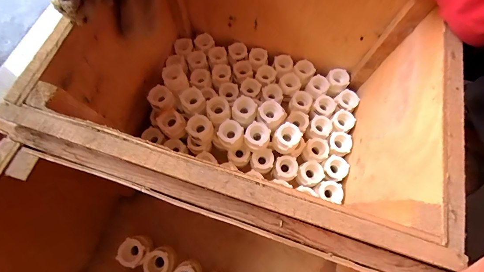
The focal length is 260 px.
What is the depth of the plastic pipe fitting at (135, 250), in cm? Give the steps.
Endpoints: (142, 236), (123, 266)
True size: about 5.3 cm
Size in the image = sqrt((142 - 123)^2 + (266 - 236)^2) = 36 px
Distance from the camera = focal length * true size / size in the image = 260 * 5.3 / 36 = 38.3 cm
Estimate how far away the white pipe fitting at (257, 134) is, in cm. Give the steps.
Endpoints: (254, 121), (254, 151)
True size: about 4.9 cm
Size in the image = 151 - 121 = 30 px
Distance from the camera = focal length * true size / size in the image = 260 * 4.9 / 30 = 42.5 cm
